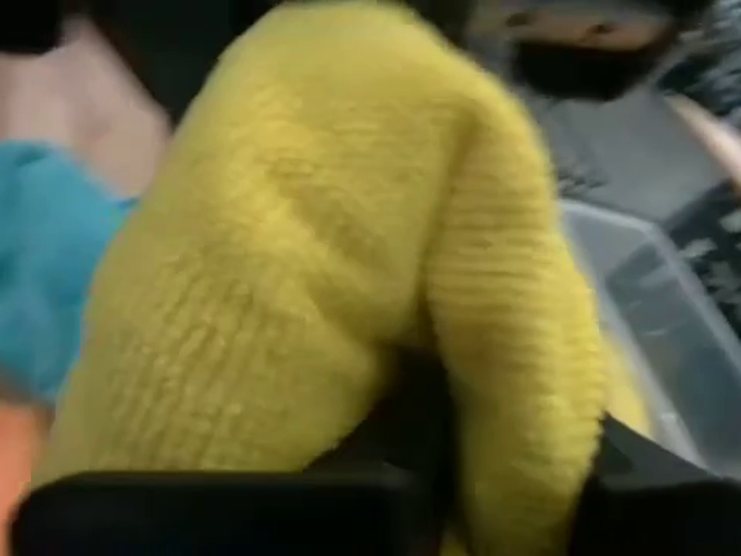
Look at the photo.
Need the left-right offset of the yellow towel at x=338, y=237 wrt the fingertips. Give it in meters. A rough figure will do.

0.02 m left

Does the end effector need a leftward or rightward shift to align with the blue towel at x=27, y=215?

left

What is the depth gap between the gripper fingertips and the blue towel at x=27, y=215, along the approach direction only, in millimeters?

about 155 mm

